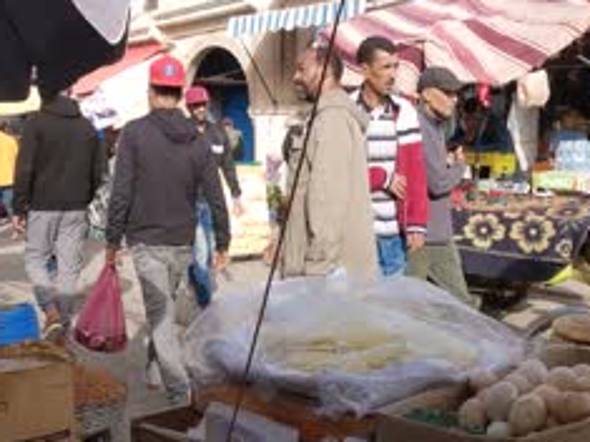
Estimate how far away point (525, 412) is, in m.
1.62
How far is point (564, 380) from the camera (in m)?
1.80
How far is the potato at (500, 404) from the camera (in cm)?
172.3
